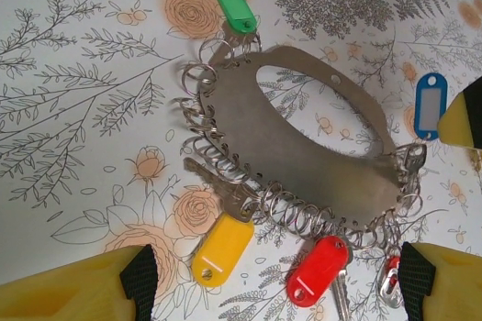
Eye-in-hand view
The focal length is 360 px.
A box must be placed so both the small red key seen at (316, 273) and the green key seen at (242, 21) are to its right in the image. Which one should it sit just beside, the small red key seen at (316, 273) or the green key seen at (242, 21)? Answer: the green key
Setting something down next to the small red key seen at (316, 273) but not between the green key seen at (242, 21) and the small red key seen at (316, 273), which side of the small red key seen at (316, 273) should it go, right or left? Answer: right
